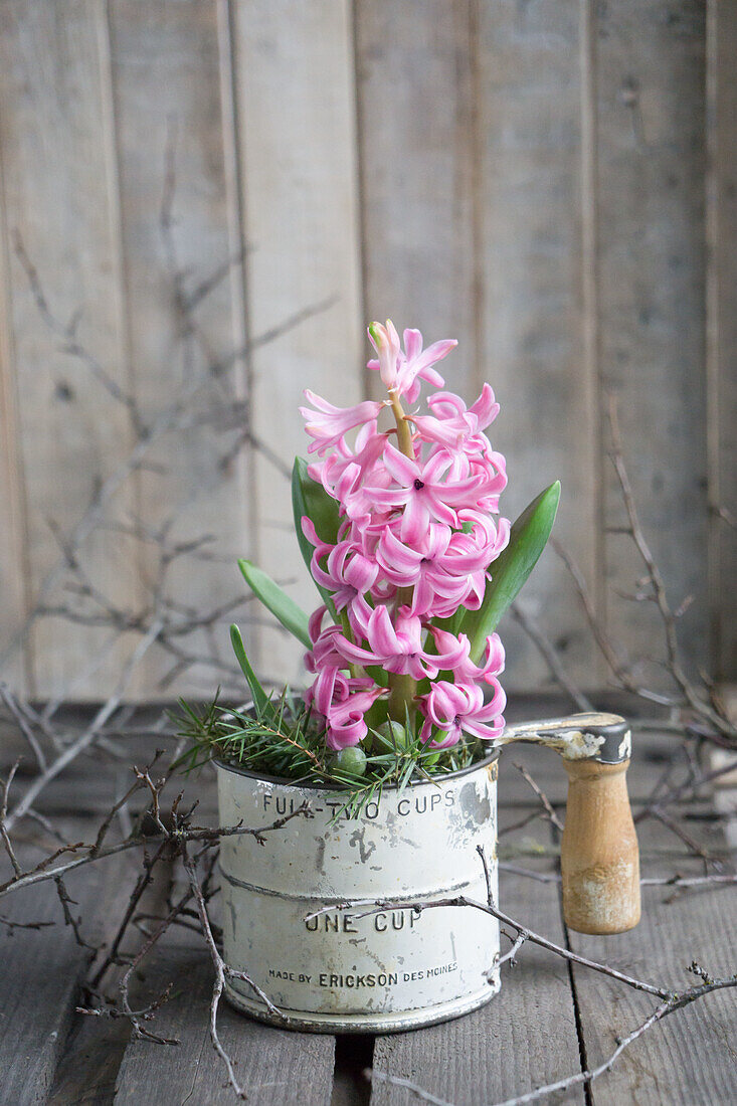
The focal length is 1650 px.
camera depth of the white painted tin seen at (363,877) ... 56.2 cm
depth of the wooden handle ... 59.7 cm
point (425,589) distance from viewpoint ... 54.8 cm
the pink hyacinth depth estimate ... 53.9 cm
